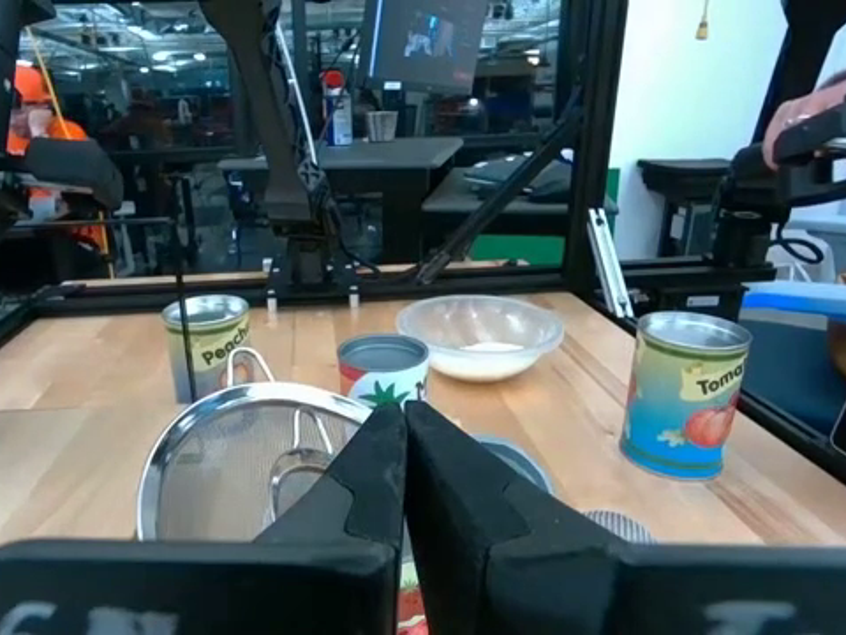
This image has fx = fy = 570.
An instruction says 'move ___ from the large strainer at x=244, y=450 to reach the short blue-topped can at x=690, y=353' in the camera's view. Which word would make it wrong, right or left? Format: JSON
Answer:
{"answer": "left"}
To push the short blue-topped can at x=690, y=353 off the farther of the photo's left and right edges, which side of it do I poke, right or left? Format: JSON
Answer:
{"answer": "right"}
